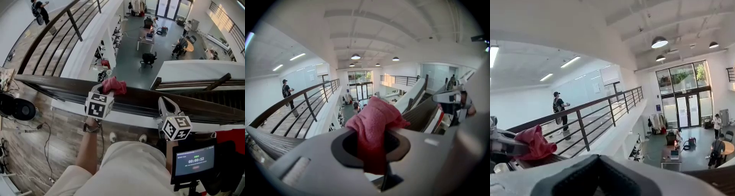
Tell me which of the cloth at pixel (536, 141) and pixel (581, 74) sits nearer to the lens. cloth at pixel (536, 141)
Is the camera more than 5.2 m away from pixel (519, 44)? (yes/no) No.
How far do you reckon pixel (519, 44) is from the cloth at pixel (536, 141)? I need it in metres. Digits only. 4.43
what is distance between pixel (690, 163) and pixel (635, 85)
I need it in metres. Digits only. 5.02
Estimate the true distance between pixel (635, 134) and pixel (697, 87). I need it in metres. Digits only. 5.31
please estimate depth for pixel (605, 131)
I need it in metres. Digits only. 2.62
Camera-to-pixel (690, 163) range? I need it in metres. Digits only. 3.67
